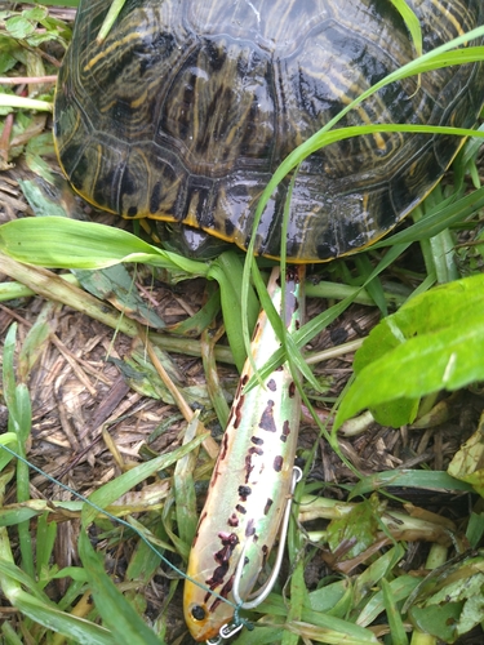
Input: what depth is the fishing lure at
[inches]
Output: 12.2 in
Input: Depth to pixel (10, 74), please. [inches]
Output: 14.6 in
Input: Quick one: depth of pixel (387, 289) in inches?
Output: 13.6 in
Input: How far away from the viewer does pixel (164, 238) sit in inches?
Output: 13.4 in
